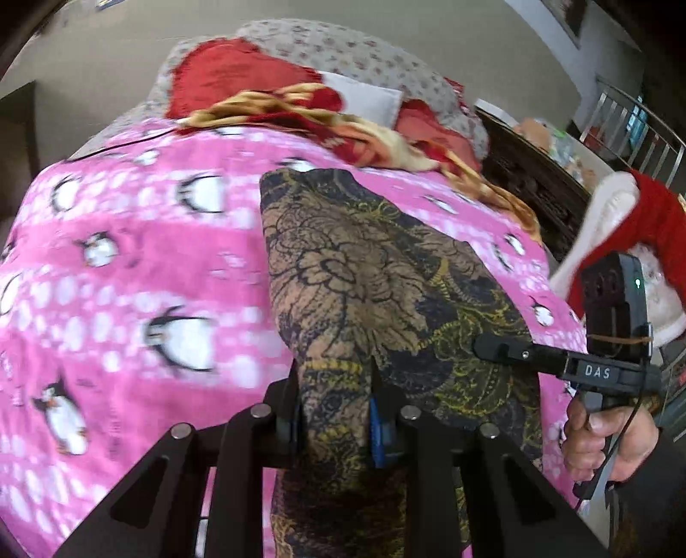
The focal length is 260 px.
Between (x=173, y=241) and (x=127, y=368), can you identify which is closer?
(x=127, y=368)

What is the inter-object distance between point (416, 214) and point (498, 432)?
25.9cm

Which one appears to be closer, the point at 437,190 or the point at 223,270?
the point at 223,270

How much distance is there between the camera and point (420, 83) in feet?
2.31

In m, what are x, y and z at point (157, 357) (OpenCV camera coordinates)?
(-0.113, 0.042, 0.139)

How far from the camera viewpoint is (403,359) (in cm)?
13.5

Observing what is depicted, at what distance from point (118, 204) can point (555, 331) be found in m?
0.59

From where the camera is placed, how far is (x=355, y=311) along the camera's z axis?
10.4 centimetres

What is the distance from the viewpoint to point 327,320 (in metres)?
0.10

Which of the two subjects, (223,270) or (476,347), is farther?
(223,270)

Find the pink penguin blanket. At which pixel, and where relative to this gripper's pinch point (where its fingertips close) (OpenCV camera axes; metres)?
(127,267), offset (-0.159, -0.055, 0.029)

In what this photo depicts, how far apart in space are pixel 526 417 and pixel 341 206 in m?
0.21

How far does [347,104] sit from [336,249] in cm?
71.3

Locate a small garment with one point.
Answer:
[364, 267]

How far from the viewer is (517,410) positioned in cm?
14.0

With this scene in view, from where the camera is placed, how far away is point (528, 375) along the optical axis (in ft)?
0.50

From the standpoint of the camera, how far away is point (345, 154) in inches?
12.61

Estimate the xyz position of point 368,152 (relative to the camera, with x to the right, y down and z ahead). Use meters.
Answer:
(0.053, -0.196, 0.327)

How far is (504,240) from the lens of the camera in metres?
0.37
